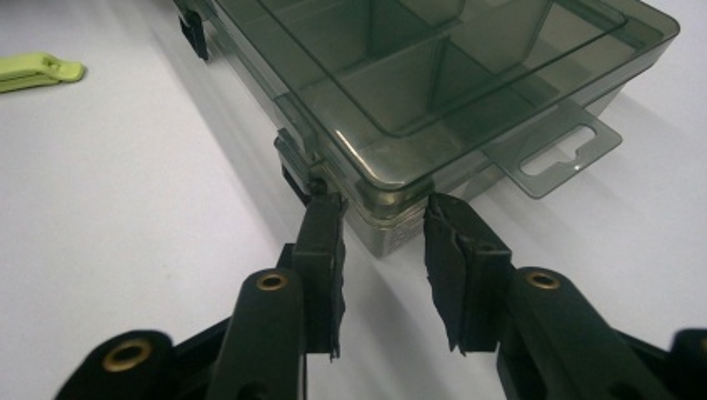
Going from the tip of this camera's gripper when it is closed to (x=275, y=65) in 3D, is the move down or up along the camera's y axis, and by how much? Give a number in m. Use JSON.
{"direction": "up", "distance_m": 0.049}

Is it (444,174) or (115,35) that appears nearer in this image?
(444,174)

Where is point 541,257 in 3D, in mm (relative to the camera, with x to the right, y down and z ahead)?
(70, 21, 134)

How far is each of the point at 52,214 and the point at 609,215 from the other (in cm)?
22.5

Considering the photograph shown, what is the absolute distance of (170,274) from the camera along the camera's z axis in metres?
0.13

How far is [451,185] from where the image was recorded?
0.312 ft

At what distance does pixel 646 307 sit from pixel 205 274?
15.6cm

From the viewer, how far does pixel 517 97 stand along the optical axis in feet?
0.36

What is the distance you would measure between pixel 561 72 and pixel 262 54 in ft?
0.32

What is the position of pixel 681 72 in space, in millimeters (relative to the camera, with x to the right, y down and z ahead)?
(166, -65, 183)

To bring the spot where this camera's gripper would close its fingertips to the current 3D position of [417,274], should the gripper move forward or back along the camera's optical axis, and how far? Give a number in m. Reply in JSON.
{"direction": "forward", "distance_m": 0.019}

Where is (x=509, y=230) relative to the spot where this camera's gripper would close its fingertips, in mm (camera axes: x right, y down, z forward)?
(52, 5, 27)

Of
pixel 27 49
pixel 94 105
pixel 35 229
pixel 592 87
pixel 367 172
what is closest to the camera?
pixel 367 172

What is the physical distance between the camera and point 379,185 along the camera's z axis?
0.09 meters

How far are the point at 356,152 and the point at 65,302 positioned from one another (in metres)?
0.12

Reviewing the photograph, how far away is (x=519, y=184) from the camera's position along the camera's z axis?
0.362ft

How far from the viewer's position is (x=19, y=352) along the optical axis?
12.0 centimetres

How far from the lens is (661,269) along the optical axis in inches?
5.15

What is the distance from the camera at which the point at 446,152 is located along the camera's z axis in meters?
0.10

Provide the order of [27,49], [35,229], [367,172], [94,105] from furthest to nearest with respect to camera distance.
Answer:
[27,49], [94,105], [35,229], [367,172]

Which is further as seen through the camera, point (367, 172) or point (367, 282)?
point (367, 282)

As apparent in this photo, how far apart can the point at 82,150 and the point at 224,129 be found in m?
0.07

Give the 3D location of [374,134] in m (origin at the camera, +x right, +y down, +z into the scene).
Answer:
(0.006, -0.018, 0.099)

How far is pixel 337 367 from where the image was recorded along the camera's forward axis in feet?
0.38

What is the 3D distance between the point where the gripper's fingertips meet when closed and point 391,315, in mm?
36

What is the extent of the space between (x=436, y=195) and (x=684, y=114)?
0.529ft

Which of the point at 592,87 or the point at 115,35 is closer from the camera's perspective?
the point at 592,87
